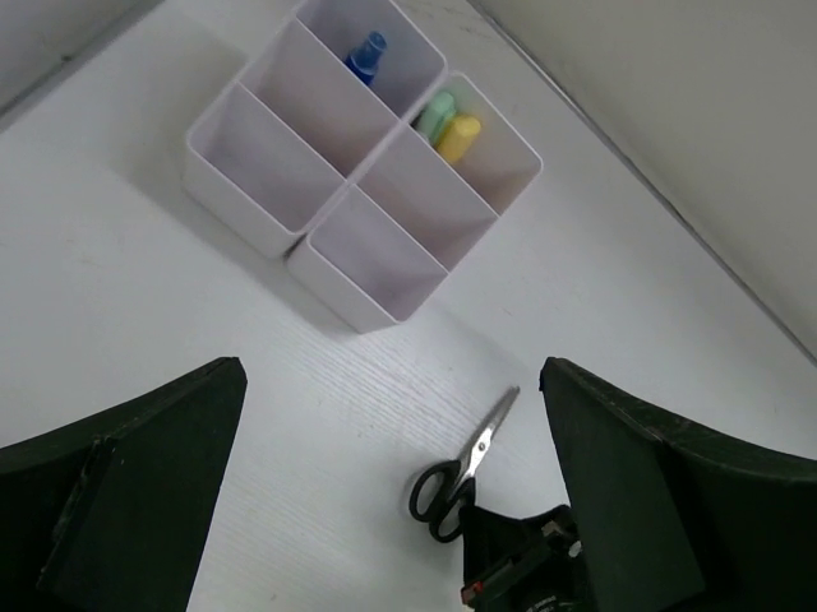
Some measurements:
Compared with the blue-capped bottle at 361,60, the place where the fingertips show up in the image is lower.
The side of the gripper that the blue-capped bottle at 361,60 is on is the left.
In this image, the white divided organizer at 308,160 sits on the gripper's left.
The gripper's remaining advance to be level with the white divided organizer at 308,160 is 21.2 cm.
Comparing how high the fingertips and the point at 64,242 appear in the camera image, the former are lower.
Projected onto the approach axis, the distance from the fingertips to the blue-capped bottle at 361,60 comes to 25.5 cm.
